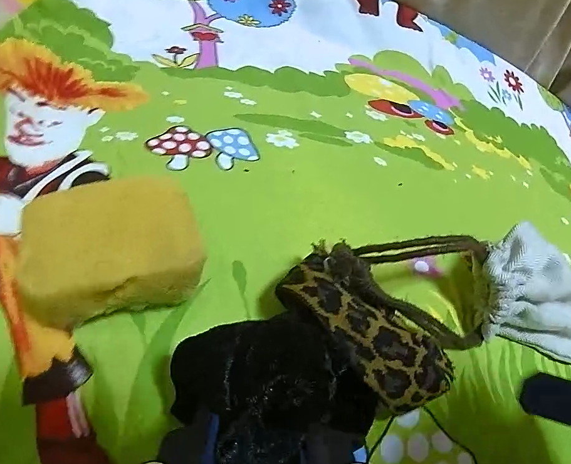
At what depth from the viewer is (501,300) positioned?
16.6 centimetres

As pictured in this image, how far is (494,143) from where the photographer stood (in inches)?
14.62

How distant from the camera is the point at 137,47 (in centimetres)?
29.0

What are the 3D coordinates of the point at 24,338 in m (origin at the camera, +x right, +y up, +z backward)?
(-0.098, -0.037, -0.116)

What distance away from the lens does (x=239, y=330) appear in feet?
0.35

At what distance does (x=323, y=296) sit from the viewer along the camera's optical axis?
132mm

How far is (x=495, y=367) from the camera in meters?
0.17

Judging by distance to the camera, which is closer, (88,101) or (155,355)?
(155,355)

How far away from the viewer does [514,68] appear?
488 mm

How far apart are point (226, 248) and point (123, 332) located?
0.06 m

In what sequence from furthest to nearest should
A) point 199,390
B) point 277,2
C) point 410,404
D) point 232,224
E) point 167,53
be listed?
point 277,2 > point 167,53 > point 232,224 > point 410,404 > point 199,390

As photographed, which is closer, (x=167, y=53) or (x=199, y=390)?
(x=199, y=390)

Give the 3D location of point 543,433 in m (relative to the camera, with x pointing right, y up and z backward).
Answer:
(0.143, -0.099, -0.153)

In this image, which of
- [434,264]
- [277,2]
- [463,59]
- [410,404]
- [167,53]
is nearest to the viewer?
[410,404]

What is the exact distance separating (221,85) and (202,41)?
0.299 ft

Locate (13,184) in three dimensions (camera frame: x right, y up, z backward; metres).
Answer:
(-0.134, 0.029, -0.158)

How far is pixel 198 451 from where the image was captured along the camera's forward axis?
0.256 feet

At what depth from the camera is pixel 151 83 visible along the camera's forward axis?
25.4cm

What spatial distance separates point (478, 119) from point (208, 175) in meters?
0.35

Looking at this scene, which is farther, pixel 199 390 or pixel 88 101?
pixel 88 101

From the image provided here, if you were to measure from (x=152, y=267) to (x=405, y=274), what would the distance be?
0.417 feet

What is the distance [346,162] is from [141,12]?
26.0 centimetres

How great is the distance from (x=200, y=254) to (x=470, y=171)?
0.26 m
